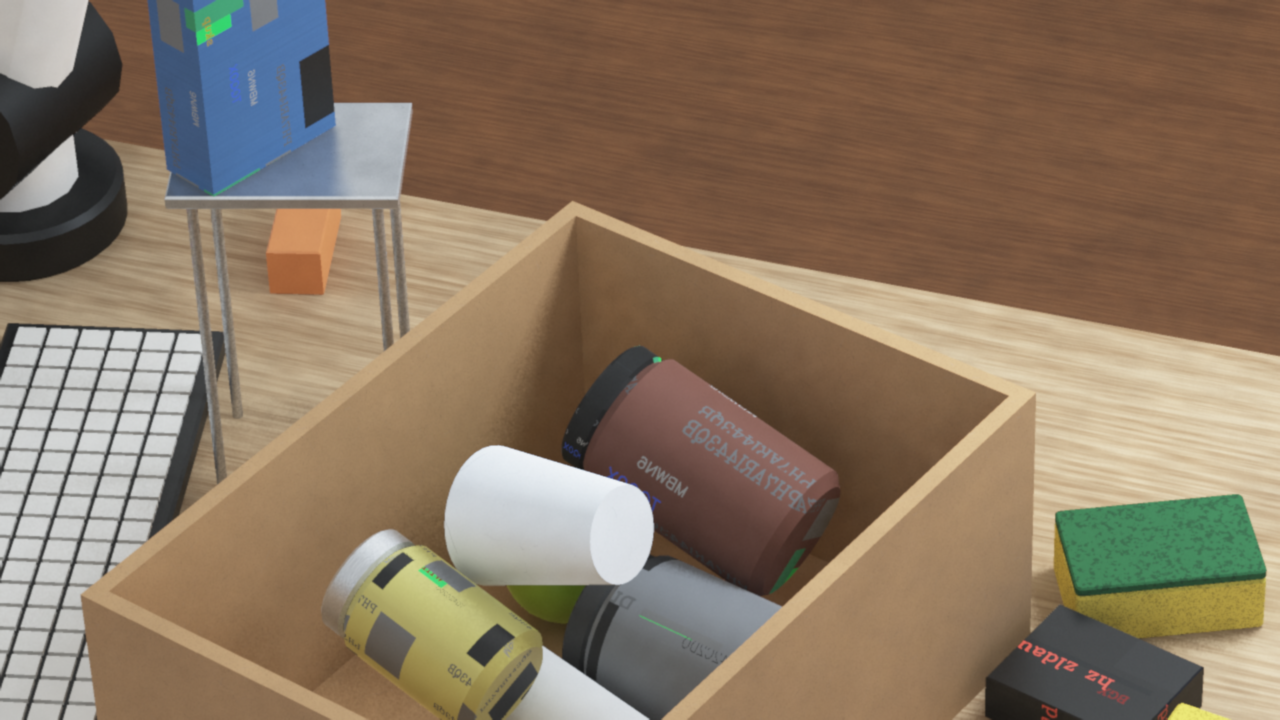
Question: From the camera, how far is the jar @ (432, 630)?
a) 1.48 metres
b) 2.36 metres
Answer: b) 2.36 metres

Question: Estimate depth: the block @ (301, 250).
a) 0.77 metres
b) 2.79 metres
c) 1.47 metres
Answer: b) 2.79 metres

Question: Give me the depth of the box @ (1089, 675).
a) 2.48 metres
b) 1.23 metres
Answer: a) 2.48 metres

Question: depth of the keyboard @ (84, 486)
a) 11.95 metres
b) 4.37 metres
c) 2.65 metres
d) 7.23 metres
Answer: c) 2.65 metres

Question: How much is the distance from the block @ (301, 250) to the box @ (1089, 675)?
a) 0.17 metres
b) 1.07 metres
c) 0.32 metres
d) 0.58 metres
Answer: d) 0.58 metres

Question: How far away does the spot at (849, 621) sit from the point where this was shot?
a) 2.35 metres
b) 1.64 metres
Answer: a) 2.35 metres

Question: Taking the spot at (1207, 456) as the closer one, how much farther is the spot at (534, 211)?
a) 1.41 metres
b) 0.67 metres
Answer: a) 1.41 metres

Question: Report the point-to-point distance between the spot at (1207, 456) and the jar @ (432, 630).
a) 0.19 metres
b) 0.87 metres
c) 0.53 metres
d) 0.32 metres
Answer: c) 0.53 metres

